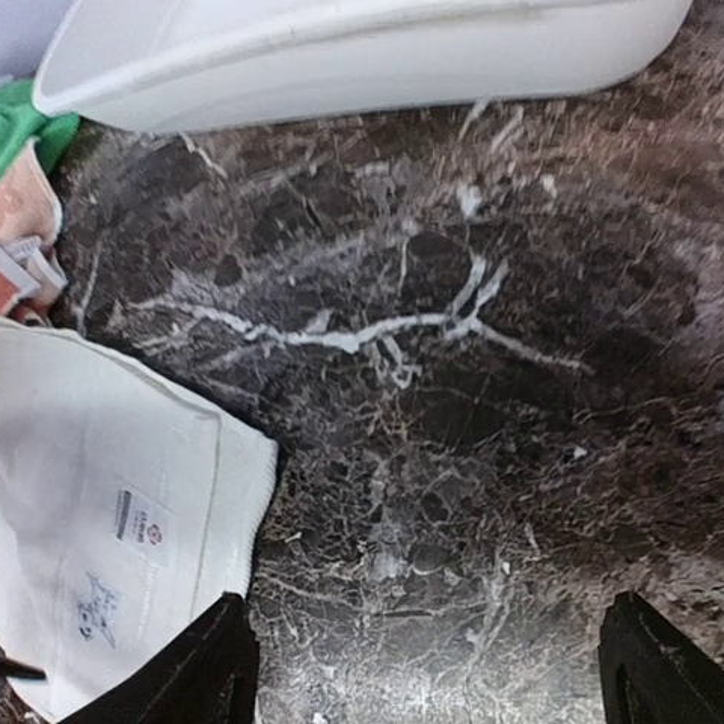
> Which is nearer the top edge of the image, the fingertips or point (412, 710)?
the fingertips
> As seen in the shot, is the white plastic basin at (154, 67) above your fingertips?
yes
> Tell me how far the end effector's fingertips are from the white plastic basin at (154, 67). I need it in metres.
0.20
